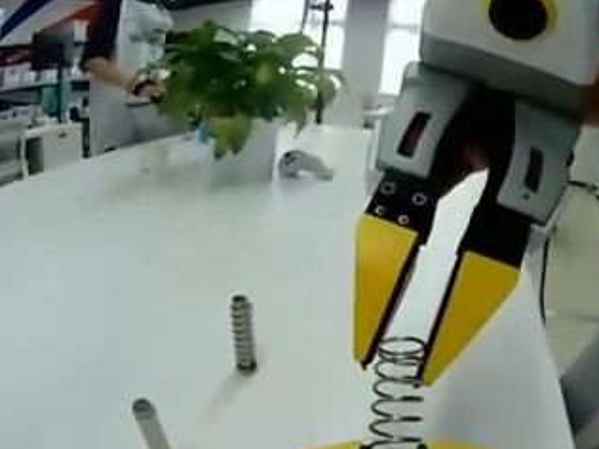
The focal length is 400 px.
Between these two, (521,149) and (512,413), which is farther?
(512,413)

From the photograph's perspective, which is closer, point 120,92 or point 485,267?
point 485,267

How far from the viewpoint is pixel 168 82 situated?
2.459ft

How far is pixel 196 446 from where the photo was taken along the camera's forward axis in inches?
8.19

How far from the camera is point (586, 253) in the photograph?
2.50 metres

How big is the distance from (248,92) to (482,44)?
0.63m

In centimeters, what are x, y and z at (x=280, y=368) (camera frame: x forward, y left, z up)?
(27.9, 1.7, -10.2)

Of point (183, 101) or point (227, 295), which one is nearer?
point (227, 295)

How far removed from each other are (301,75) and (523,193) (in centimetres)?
70.8

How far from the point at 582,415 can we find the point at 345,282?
25.9 centimetres

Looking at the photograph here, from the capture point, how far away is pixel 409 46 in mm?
4544

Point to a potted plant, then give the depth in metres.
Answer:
(240,78), 0.722 metres

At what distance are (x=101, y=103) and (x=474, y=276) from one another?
1.54 m

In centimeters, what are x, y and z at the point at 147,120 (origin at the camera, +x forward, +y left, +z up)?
(140.0, 58.2, 38.3)

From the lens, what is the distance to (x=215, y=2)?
5084mm

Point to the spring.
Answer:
(394,415)

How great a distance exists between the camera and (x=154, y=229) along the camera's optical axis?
21.89 inches

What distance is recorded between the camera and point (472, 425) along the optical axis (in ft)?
0.70

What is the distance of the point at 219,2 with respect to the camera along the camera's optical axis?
16.716 ft
